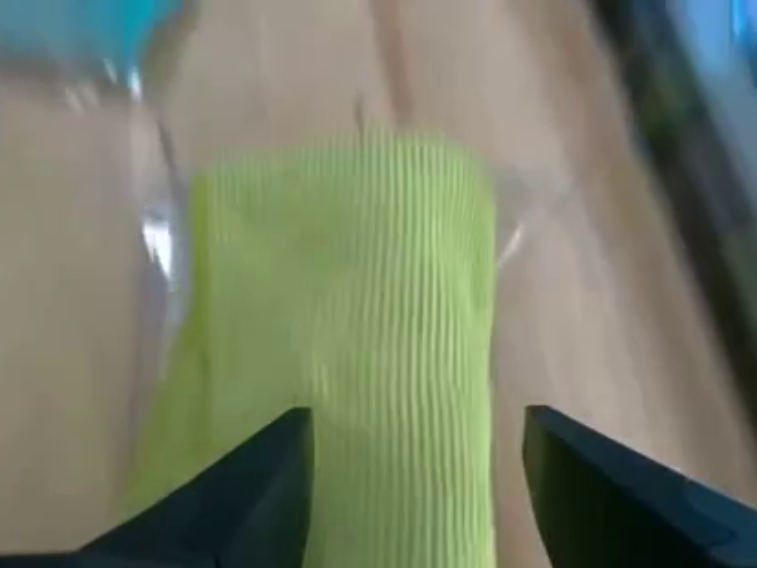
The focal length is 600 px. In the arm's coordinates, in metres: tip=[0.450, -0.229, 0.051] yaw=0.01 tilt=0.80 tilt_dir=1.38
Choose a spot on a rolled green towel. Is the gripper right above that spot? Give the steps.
Rolled green towel: at (342, 329)
Where the gripper would land: (413, 436)
Offset right in the picture: about -0.013 m
Offset up in the picture: about 0.022 m
Picture right, in the arm's axes = (cos(yaw), sin(yaw)) = (cos(0.01), sin(0.01)) = (1.000, 0.010)
Picture up, in the arm's axes = (-sin(yaw), cos(yaw)) = (-0.010, 1.000)
Move = offset right * picture right + offset up * picture up = -0.013 * (1.000, 0.010) + 0.022 * (-0.010, 1.000) = (-0.013, 0.022) m
Target = tip + move = (0.450, -0.229) + (-0.013, 0.022) = (0.437, -0.207) m
Distance to move = sqrt((-0.013)^2 + 0.022^2) = 0.026 m
Lined up (within 0.02 m)? 0.026 >= 0.02, so no
